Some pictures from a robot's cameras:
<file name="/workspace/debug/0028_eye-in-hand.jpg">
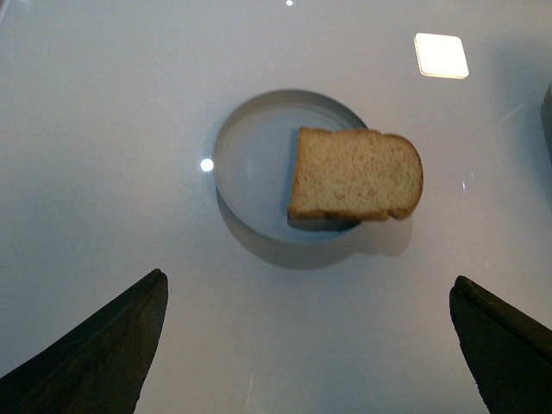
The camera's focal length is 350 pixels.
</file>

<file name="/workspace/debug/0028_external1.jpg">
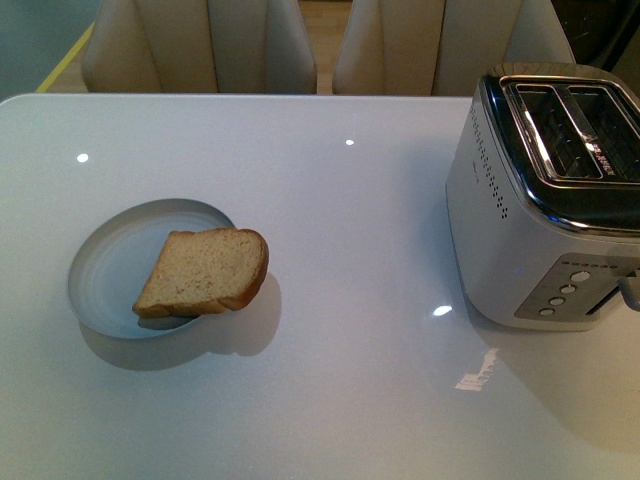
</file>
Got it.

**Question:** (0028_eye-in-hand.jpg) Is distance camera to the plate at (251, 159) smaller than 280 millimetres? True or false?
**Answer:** false

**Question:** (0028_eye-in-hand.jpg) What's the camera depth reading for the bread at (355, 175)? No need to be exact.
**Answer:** roughly 374 millimetres

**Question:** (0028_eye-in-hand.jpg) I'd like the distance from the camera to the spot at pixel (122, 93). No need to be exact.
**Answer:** roughly 426 millimetres

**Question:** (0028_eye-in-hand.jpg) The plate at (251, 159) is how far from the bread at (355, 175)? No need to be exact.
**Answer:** roughly 120 millimetres

